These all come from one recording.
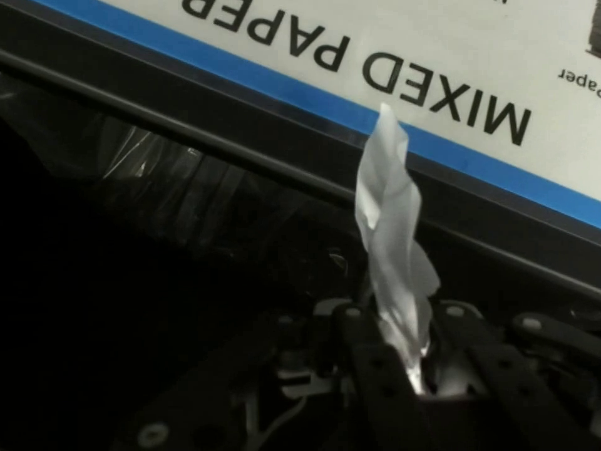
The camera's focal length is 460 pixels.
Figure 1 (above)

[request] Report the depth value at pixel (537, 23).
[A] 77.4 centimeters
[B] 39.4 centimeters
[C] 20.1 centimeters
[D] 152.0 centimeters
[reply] [C] 20.1 centimeters
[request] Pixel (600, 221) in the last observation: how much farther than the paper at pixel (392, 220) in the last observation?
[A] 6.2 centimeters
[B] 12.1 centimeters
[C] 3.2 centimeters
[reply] [C] 3.2 centimeters
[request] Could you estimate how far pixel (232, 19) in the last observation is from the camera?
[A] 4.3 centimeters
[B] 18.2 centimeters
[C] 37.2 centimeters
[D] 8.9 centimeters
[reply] [B] 18.2 centimeters
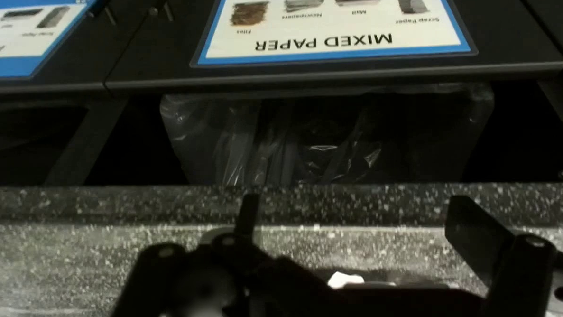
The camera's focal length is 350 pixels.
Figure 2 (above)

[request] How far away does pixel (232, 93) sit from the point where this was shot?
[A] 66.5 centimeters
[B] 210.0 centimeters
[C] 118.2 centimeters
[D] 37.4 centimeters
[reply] [D] 37.4 centimeters
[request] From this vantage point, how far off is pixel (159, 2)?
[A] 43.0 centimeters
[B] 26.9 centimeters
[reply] [A] 43.0 centimeters
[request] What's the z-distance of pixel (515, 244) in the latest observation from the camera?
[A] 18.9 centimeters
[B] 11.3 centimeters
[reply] [B] 11.3 centimeters
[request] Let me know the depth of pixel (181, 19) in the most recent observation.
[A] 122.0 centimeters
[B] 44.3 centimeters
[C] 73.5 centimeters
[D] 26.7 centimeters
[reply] [B] 44.3 centimeters
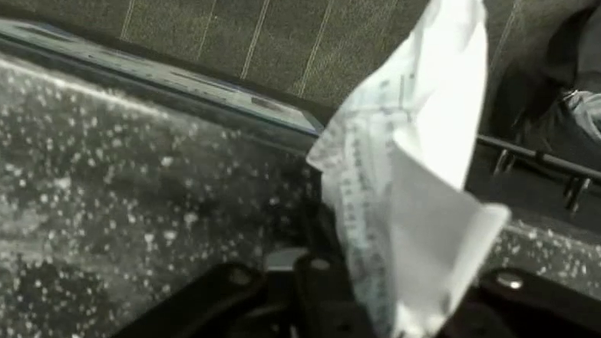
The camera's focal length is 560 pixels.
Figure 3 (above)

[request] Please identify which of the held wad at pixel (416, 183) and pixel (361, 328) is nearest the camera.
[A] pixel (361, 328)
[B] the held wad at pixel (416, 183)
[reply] [A] pixel (361, 328)
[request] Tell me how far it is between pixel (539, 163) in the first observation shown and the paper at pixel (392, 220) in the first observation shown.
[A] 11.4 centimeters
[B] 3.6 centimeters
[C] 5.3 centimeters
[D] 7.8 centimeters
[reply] [D] 7.8 centimeters
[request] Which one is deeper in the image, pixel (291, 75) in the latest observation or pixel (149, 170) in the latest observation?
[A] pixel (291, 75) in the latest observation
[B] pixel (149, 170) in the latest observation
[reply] [A] pixel (291, 75) in the latest observation
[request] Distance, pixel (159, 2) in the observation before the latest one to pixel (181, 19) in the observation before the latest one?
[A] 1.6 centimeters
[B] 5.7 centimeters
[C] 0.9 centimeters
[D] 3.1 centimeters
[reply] [D] 3.1 centimeters
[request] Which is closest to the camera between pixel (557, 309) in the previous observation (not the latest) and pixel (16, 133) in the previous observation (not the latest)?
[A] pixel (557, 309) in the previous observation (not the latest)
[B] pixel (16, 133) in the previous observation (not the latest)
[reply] [A] pixel (557, 309) in the previous observation (not the latest)
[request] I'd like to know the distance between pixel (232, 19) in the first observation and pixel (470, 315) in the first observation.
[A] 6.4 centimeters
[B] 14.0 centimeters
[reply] [B] 14.0 centimeters
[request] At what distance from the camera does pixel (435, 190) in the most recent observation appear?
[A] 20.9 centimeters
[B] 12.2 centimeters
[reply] [B] 12.2 centimeters
